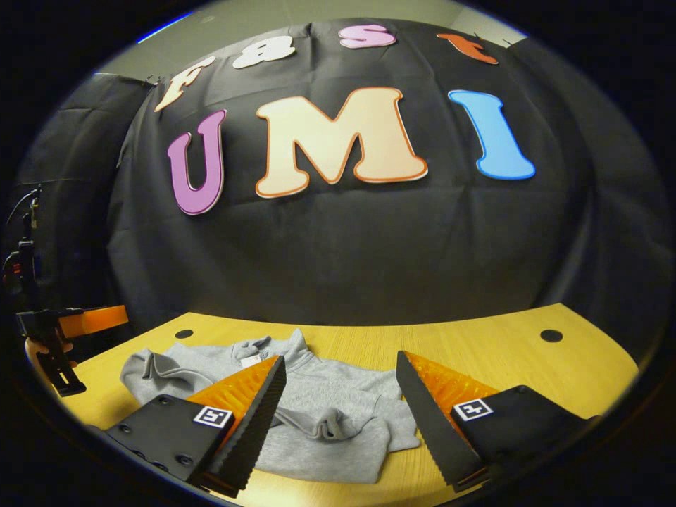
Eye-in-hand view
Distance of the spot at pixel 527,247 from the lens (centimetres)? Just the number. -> 37.9
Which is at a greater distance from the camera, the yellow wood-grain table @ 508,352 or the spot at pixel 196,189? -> spot at pixel 196,189
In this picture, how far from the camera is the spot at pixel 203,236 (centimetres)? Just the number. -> 53.7
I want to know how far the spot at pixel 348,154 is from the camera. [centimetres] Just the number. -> 43.4
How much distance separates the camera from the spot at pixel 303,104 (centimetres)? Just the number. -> 43.2
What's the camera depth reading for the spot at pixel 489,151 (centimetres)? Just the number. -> 36.6
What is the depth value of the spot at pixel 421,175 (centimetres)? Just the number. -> 41.3
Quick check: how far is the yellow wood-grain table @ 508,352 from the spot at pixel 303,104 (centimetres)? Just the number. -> 73.8
